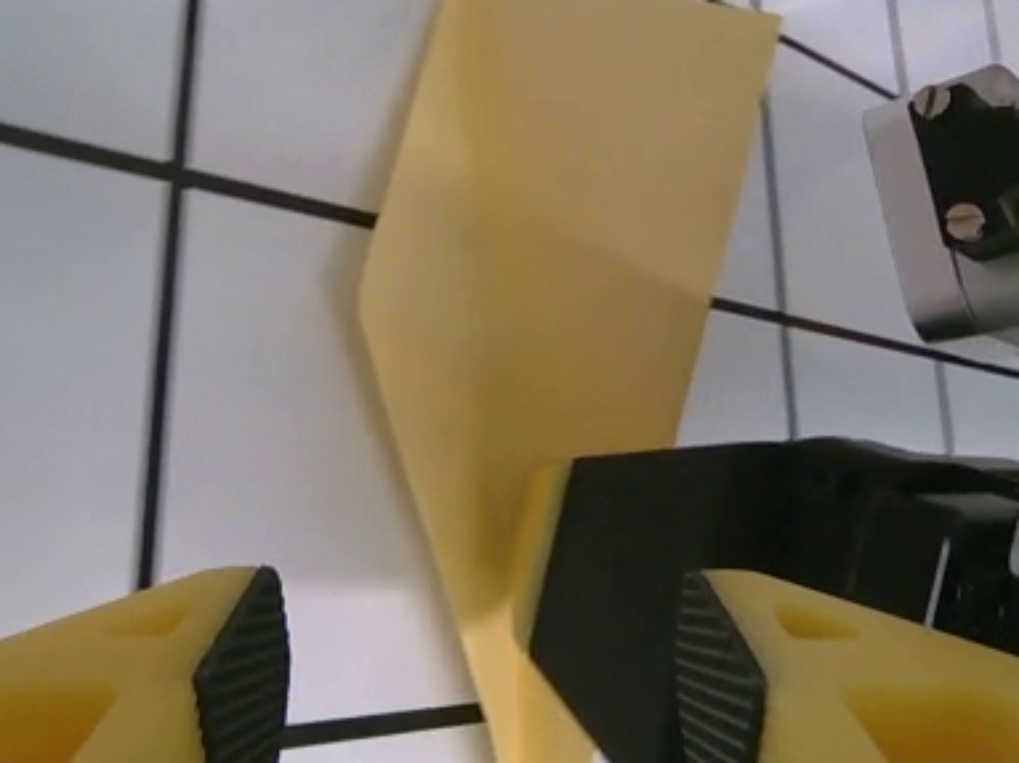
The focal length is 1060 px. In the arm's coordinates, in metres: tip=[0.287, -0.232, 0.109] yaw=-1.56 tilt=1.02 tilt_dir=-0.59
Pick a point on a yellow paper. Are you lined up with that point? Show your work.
Yellow paper: pixel (583, 123)
Where the gripper would land if lowered straight down: (48, 600)
Offset right in the picture ~ 0.117 m
Offset up in the picture ~ 0.113 m
Picture right, in the arm's axes = (cos(yaw), sin(yaw)) = (cos(-1.56), sin(-1.56)) = (0.011, -1.000)
Picture up, in the arm's axes = (-sin(yaw), cos(yaw)) = (1.000, 0.011)
Move = offset right * picture right + offset up * picture up = 0.117 * (0.011, -1.000) + 0.113 * (1.000, 0.011) = (0.114, -0.116) m
New position = tip + move = (0.287, -0.232) + (0.114, -0.116) = (0.401, -0.348) m
Distance to move = sqrt(0.114**2 + (-0.116)**2) = 0.163 m
Lined up (within 0.02 m)? 0.163 >= 0.02, so no
